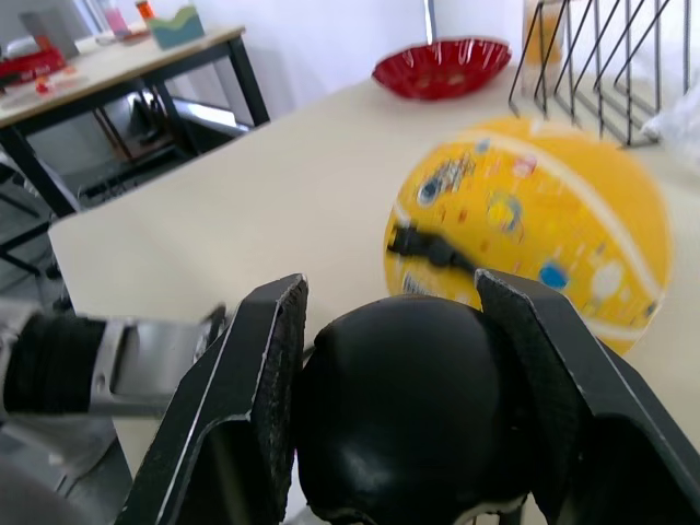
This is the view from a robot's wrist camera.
**Need depth of the surface at (413, 216) from the camera.**
25.4 centimeters.

**Need depth of the surface at (234, 339) from the camera.**
6.8 centimeters.

**Need depth of the surface at (625, 327) from the camera.**
22.4 centimeters.

**Need depth of the surface at (261, 310) from the camera.**
7.4 centimeters.

**Need depth of the surface at (569, 162) from the camera.**
22.3 centimeters.

**Need depth of the surface at (404, 434) from the camera.**
6.4 centimeters.

**Camera distance of the surface at (480, 436)?**
6.4 centimeters.

**Estimate, in the real 3D scene, the distance from the surface at (625, 327) to the surface at (404, 434).**
21.1 centimeters.

